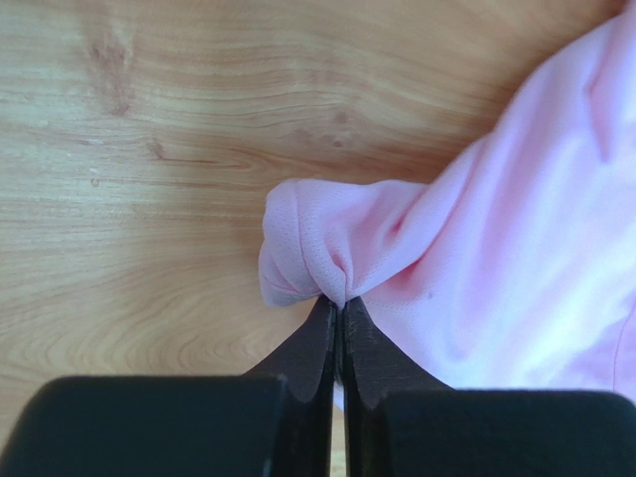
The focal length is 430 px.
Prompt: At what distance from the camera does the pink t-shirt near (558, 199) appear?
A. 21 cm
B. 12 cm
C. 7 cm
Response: A. 21 cm

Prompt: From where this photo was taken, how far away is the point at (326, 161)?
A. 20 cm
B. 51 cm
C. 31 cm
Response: A. 20 cm

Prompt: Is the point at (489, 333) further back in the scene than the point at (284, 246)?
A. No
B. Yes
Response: B. Yes

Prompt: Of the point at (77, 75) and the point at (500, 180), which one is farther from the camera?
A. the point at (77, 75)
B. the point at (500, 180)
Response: B. the point at (500, 180)

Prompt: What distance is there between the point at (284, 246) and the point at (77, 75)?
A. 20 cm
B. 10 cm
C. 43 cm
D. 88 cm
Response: B. 10 cm

